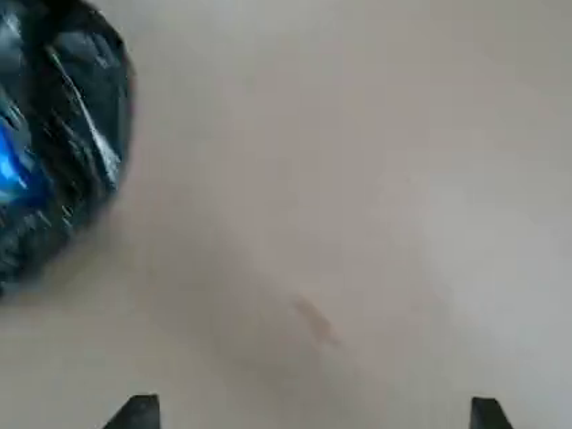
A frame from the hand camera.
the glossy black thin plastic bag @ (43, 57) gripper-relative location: 9.9 inches to the left, 6.4 inches up and 11.8 inches forward
